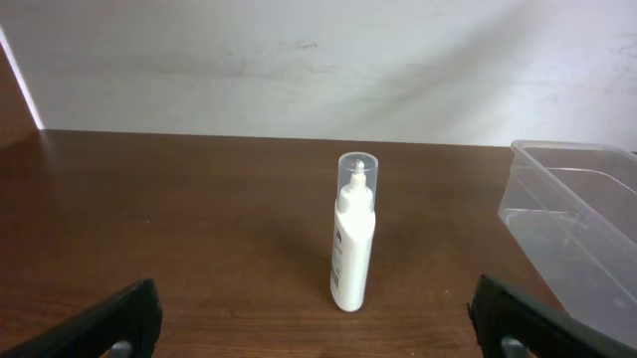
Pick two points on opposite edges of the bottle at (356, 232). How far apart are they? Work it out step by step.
Real size ≈ 2.9 cm
Opposite edges: (334, 231), (372, 233)
Apparent size = √((372 − 334)² + (233 − 231)²) = 38 px
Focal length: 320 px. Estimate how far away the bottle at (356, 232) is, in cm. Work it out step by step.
Distance from the camera = focal length × real size / apparent size = 320 × 2.9 / 38 = 24.4 cm
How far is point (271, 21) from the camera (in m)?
0.522
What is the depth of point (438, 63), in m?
0.550
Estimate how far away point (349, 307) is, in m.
0.286
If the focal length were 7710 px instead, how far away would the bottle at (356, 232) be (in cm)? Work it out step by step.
Distance from the camera = focal length × real size / apparent size = 7710 × 2.9 / 38 = 588.4 cm
